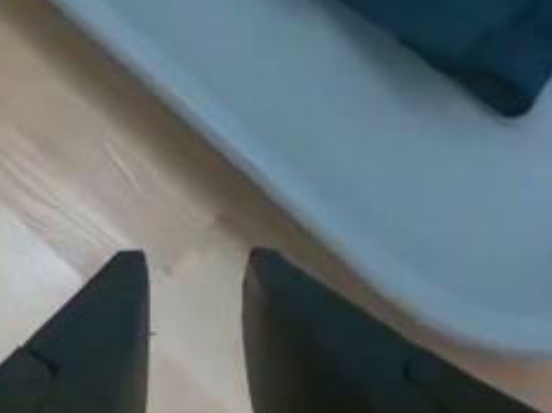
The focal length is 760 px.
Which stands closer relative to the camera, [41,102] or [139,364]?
[139,364]

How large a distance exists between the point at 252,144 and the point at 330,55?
0.054 meters

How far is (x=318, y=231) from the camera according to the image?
21.3 cm

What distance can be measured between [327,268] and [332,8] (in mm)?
91

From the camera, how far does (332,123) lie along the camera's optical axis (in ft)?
0.805

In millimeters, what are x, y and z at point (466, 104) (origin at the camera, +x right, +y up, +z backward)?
(61, 34, -266)

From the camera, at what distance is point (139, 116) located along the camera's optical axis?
226 millimetres

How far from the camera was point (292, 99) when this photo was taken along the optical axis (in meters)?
0.243

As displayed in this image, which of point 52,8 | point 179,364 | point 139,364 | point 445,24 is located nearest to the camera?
point 139,364

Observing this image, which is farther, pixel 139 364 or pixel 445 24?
pixel 445 24

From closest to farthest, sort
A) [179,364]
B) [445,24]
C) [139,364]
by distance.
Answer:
[139,364], [179,364], [445,24]

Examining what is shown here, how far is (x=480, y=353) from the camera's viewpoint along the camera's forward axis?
0.779 feet

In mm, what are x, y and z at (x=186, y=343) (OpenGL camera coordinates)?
(-25, -37, -208)

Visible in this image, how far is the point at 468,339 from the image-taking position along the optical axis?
0.718 ft

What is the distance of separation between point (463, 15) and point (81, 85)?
13.1cm

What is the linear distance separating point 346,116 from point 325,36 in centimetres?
3.0

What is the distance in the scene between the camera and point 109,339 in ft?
0.248

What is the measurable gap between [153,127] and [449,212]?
9.4 centimetres

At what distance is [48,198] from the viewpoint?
207 mm

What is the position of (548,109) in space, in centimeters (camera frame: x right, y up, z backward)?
(8.9, 3.3, -27.6)

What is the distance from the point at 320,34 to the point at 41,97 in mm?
96

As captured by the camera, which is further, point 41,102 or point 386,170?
point 386,170

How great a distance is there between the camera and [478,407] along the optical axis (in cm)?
6.9
